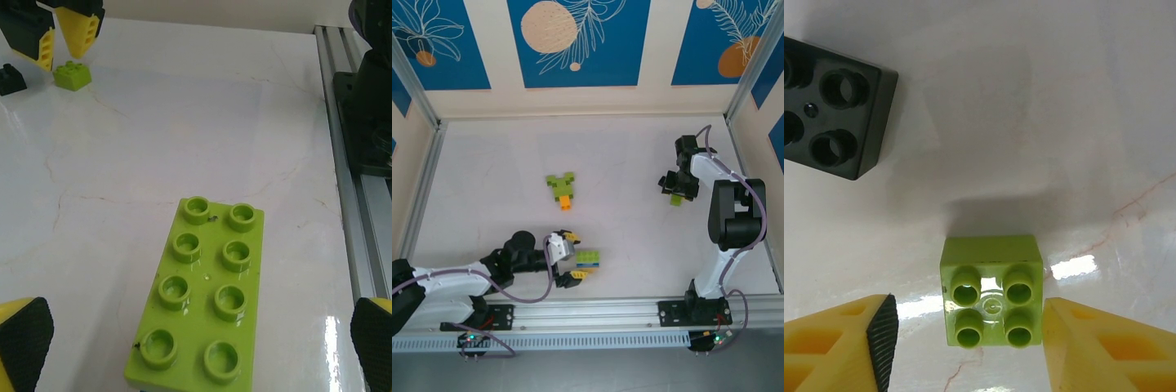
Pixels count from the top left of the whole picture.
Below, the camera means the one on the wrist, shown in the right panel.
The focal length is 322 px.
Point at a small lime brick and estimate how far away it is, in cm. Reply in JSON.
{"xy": [991, 291], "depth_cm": 9.9}
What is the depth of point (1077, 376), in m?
0.067
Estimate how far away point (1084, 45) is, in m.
0.093
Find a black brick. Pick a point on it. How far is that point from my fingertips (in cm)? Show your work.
Where the fingertips would meet: at (969, 310), depth ≈ 9.4 cm
Black brick: at (819, 104), depth ≈ 8.4 cm
Forward = object depth - fingertip depth = 8.4 - 9.4 = -1.0 cm
Right of the fingertips ≈ -4.0 cm
Down from the fingertips ≈ -5.8 cm
Straight-line distance = √(forward² + right² + down²) = √((-1.0)² + (-4.0)² + (-5.8)²) = 7.1 cm
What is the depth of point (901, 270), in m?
0.121
